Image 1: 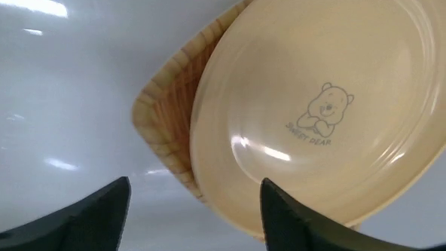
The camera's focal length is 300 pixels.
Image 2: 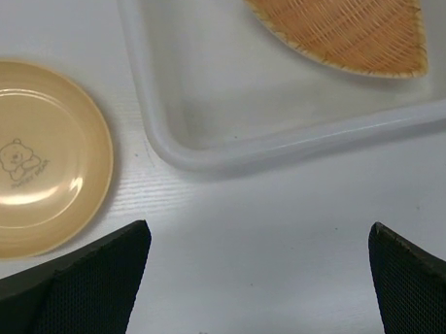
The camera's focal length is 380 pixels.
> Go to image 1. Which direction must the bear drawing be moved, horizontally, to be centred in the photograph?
Left
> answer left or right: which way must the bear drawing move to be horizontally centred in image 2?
Right
